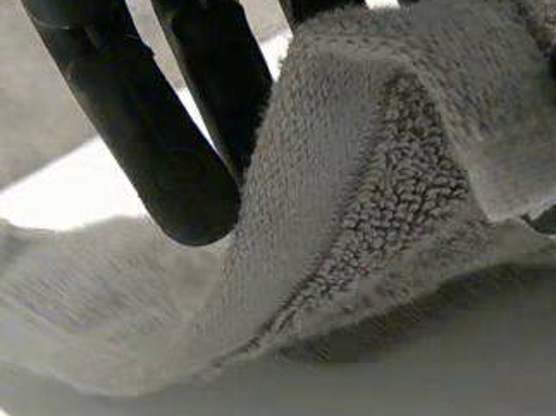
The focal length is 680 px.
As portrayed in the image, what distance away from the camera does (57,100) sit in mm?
663

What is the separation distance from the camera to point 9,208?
1.901ft

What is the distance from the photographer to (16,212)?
0.56 meters

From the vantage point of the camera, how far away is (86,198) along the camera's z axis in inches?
20.67

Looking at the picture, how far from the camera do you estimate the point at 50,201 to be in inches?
21.71

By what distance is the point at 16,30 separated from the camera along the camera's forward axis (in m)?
0.64
